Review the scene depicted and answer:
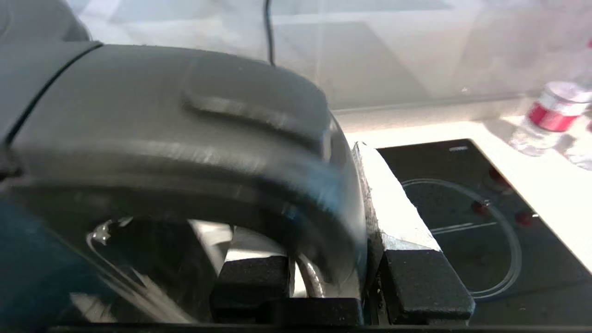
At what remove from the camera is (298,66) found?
472mm

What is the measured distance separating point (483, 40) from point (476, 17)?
5.6 centimetres

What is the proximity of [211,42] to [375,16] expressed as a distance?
0.24 metres

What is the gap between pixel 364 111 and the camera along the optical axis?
1.807 ft

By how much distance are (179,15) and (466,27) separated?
0.45m

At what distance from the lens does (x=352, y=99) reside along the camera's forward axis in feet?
1.77

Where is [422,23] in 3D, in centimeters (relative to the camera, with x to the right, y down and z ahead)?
(19.9, -23.2, 47.5)

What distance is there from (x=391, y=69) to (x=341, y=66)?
0.318ft

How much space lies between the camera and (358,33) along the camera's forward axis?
1.510ft

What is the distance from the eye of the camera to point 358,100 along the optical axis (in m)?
0.55

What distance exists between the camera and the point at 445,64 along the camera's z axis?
1.771ft

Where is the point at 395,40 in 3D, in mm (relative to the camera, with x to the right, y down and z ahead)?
(158, -209, 483)

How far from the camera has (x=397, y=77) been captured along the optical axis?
53.3 cm

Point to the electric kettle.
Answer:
(185,139)

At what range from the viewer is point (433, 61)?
1.740 feet
